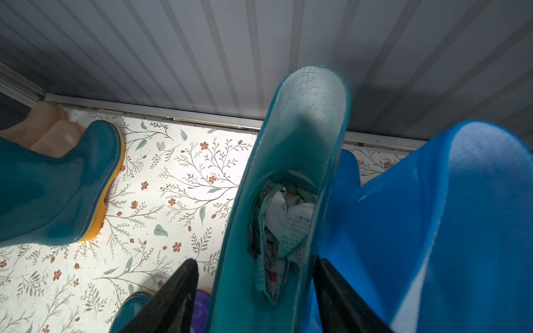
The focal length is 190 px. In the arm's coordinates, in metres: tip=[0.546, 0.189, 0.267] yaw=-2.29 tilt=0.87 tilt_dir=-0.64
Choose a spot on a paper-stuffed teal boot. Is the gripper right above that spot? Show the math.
Paper-stuffed teal boot: pixel (52, 206)
Spot straight below the gripper: (273, 255)
Gap right in the picture ≈ -0.344 m
Gap up in the picture ≈ 0.066 m
Picture right, in the arm's axes = (cos(yaw), sin(yaw)) = (cos(-2.29), sin(-2.29)) = (-0.659, -0.752)
Picture up, in the arm's axes = (-sin(yaw), cos(yaw)) = (0.752, -0.659)
Move = gap right * picture right + gap up * picture up = -0.344 * (-0.659, -0.752) + 0.066 * (0.752, -0.659) = (0.276, 0.215) m
New position = tip + move = (0.546, 0.189) + (0.276, 0.215) = (0.822, 0.404) m
Distance to move = sqrt(0.276^2 + 0.215^2) = 0.350 m
Lined up (within 0.02 m)? 0.350 >= 0.02, so no
